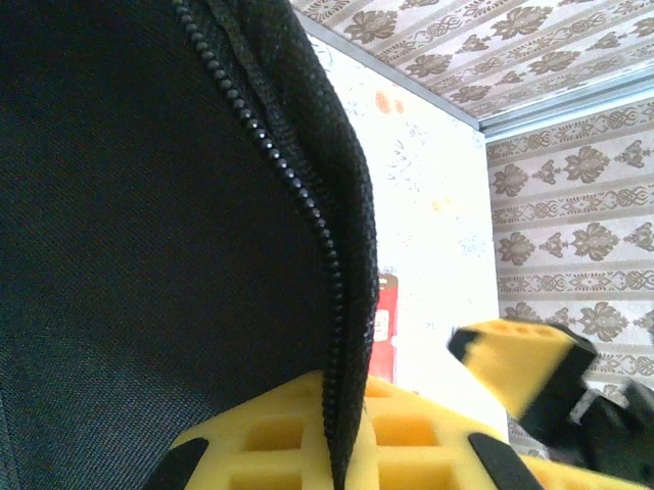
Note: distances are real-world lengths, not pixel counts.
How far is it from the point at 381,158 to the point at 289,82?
0.483 m

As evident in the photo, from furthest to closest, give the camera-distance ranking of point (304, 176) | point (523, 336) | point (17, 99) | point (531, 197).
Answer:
1. point (531, 197)
2. point (523, 336)
3. point (17, 99)
4. point (304, 176)

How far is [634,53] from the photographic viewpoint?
23.64 inches

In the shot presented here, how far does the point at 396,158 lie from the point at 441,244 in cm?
16.0

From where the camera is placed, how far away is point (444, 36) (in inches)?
21.07

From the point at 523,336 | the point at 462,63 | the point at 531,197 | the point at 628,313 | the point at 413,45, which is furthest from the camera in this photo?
the point at 531,197

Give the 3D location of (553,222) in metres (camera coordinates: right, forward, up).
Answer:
(0.423, 0.750, 0.045)

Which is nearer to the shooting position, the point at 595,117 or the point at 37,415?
the point at 37,415

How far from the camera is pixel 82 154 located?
11.3 cm

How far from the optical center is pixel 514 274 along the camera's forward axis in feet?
2.610

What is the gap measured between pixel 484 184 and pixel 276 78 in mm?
772

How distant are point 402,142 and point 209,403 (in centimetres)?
51.3

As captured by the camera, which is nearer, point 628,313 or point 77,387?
point 77,387

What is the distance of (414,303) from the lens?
21.80 inches

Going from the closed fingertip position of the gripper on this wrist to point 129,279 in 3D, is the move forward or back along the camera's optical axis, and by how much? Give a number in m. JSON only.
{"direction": "forward", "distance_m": 0.026}

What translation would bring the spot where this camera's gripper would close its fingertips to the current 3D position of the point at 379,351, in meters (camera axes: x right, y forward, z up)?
(0.056, 0.378, -0.091)

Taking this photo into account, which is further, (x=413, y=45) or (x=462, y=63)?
(x=462, y=63)

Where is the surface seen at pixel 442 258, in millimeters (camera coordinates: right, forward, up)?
(176, 623, -21)

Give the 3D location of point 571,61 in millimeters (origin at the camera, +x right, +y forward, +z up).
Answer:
(375, 613, 287)

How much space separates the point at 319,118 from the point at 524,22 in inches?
23.10

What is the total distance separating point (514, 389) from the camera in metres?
0.221

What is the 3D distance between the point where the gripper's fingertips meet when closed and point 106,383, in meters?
0.077

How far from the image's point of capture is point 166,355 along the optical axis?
0.400ft

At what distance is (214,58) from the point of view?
61 millimetres

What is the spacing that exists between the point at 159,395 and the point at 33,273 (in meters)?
0.053

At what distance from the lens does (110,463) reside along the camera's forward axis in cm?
12.0

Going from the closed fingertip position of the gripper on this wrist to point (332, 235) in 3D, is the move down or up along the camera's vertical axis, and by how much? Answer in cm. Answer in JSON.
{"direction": "up", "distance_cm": 3.6}
